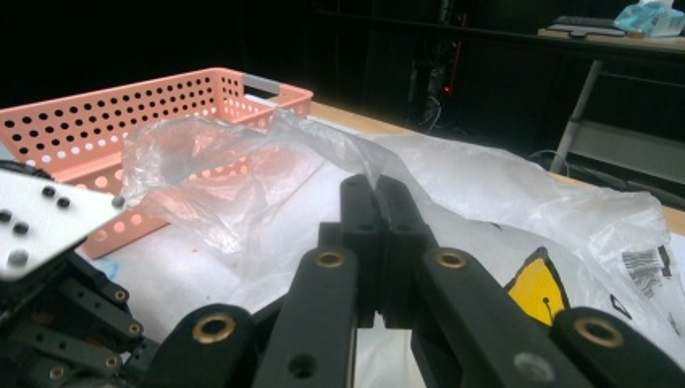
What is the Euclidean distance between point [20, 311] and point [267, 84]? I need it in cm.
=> Estimated: 37.1 cm.
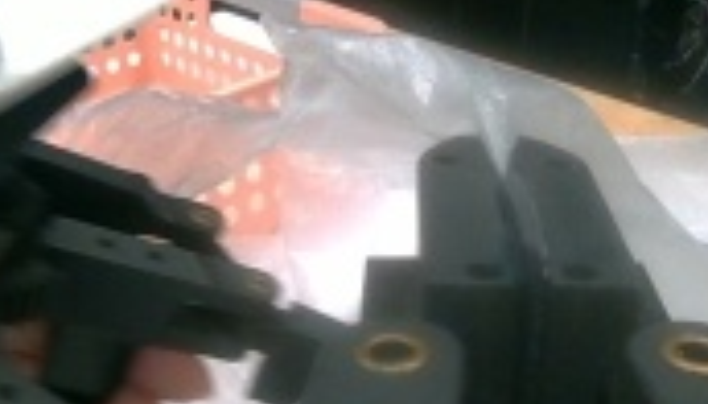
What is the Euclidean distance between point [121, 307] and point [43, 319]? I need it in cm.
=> Estimated: 1.8 cm.
